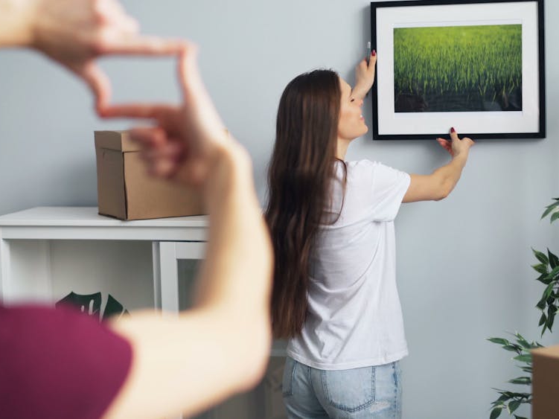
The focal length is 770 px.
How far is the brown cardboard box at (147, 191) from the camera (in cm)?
231.1
